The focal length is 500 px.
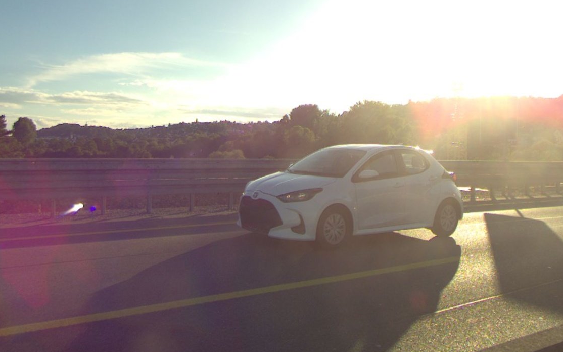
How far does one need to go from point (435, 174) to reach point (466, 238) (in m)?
1.10

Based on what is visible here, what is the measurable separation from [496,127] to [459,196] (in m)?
10.4

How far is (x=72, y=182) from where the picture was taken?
30.3ft

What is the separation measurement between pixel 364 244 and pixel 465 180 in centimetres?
268

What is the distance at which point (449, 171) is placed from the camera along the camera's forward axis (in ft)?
29.5

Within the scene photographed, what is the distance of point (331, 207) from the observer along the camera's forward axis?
7515 mm

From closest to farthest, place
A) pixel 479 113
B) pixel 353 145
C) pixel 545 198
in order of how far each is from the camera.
pixel 353 145, pixel 545 198, pixel 479 113

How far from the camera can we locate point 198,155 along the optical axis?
36.2 feet

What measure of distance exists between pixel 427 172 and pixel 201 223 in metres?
3.93

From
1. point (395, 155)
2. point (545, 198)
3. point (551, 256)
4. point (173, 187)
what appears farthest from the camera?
point (545, 198)

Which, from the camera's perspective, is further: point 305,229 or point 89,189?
point 89,189

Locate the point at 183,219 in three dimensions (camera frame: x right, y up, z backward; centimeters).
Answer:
(-180, -77, -896)

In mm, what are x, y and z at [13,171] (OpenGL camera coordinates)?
(-4975, 65, -8688)

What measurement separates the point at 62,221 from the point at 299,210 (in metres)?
4.16

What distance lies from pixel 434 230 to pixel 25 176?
7.39m

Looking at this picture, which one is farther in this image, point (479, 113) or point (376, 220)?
point (479, 113)

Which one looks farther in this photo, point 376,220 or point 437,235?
point 437,235

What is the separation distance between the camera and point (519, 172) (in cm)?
1839

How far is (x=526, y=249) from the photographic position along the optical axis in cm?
767

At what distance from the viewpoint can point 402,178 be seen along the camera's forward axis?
823 centimetres

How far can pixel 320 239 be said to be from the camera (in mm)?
7651

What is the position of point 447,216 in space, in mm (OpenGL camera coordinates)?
(2736, -638, -8899)

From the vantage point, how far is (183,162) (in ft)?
34.9
